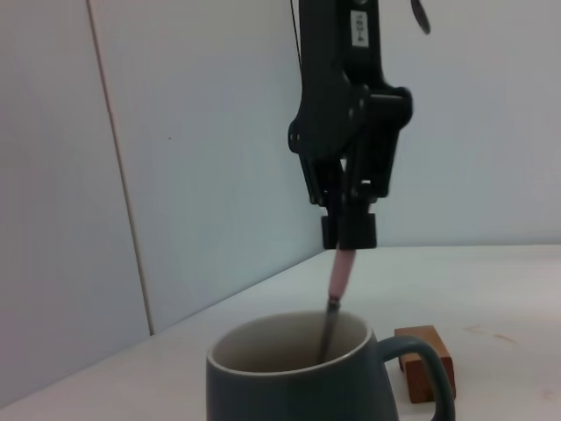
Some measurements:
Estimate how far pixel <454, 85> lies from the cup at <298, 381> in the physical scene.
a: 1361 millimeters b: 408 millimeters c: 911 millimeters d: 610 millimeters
d: 610 millimeters
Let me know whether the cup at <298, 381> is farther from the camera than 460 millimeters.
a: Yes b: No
b: No
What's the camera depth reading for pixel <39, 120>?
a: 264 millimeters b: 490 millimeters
b: 490 millimeters
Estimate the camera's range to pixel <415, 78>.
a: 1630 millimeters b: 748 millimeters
b: 748 millimeters
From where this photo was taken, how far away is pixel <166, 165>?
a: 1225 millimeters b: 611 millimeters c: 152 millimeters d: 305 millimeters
b: 611 millimeters
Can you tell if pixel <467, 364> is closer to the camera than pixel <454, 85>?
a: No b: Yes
b: Yes
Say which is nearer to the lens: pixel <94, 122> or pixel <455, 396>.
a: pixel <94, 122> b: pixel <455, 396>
b: pixel <455, 396>
